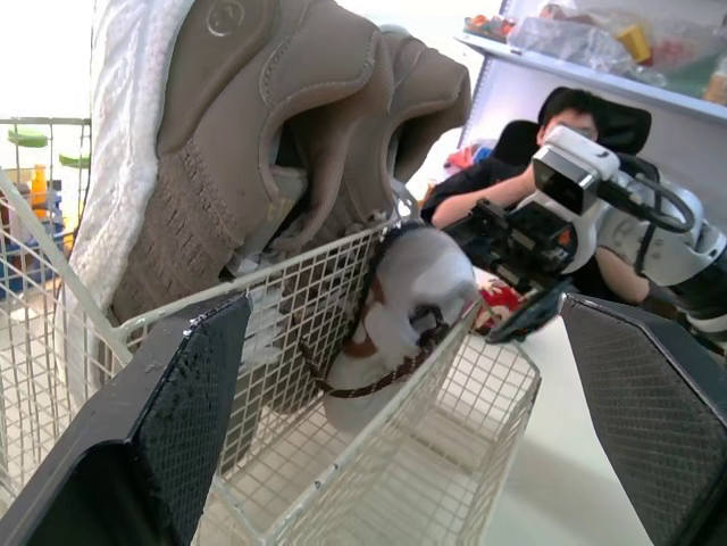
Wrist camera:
Q1. Estimate how far from the lens the white shoe at (415,286) is. Round it. Write numbers in words.
A1. eleven inches

Q2. Distance, the white shoe at (415,286) to the surface at (560,147)? Round it. Write numbers in words.
A2. five inches

Q3. If you measured from the camera, would the surface at (323,481) or the surface at (201,320) be closer?
A3. the surface at (201,320)

Q4. Does the surface at (250,74) sit beyond the 8 inches mark from the camera? True or false?
A4. false

Q5. I need to know: is the surface at (648,493) over 1 inch from the camera? True or false?
A5. true

